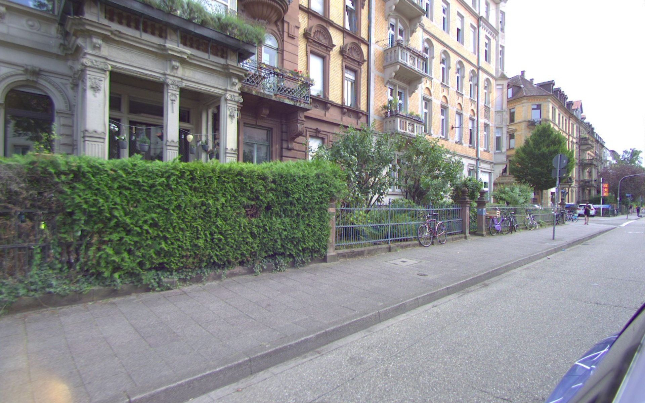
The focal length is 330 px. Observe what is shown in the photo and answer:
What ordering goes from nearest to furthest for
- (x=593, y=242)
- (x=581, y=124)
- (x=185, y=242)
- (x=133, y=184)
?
1. (x=133, y=184)
2. (x=185, y=242)
3. (x=593, y=242)
4. (x=581, y=124)

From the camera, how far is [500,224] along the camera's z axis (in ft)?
46.5

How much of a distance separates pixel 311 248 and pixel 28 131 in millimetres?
12731

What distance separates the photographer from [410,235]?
393 inches

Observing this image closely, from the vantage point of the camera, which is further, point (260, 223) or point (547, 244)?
point (547, 244)

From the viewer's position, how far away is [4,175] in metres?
3.94

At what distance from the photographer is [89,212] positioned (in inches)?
176

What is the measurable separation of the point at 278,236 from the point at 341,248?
262 cm

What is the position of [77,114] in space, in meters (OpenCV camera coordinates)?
(-6.49, -2.17, 9.00)

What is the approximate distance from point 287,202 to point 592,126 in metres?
79.7

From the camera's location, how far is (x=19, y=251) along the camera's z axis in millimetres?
4036

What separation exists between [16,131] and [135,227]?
12.0 m

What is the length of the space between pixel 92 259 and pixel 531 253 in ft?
34.0

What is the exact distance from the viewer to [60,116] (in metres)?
9.04

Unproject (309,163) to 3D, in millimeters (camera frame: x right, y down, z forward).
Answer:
(-189, -752, 7584)

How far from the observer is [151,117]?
12.9m

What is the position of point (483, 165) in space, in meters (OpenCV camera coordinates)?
(14.22, -2.66, 28.61)

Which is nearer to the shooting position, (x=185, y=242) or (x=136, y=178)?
(x=136, y=178)

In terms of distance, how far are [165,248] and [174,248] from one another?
15 cm

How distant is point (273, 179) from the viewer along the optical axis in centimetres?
639

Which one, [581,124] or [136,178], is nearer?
[136,178]

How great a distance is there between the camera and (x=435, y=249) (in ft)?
31.7

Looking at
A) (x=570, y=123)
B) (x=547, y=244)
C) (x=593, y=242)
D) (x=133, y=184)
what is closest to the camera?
(x=133, y=184)
